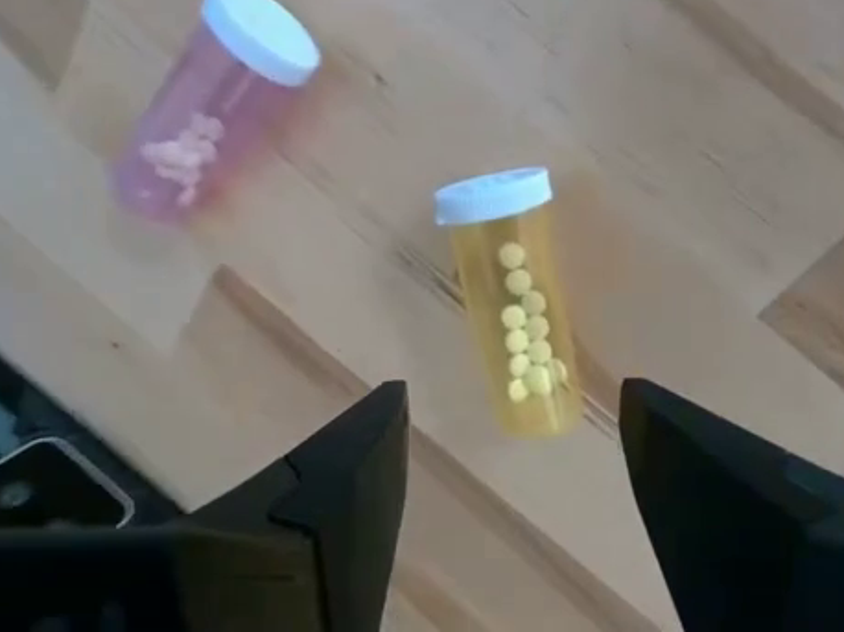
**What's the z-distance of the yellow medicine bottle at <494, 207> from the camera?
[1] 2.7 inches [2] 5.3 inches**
2

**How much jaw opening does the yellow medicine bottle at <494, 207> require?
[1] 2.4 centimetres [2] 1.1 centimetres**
1

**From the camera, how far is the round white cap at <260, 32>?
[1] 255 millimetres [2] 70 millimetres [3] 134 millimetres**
3

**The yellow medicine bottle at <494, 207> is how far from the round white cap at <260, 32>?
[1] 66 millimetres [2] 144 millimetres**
1

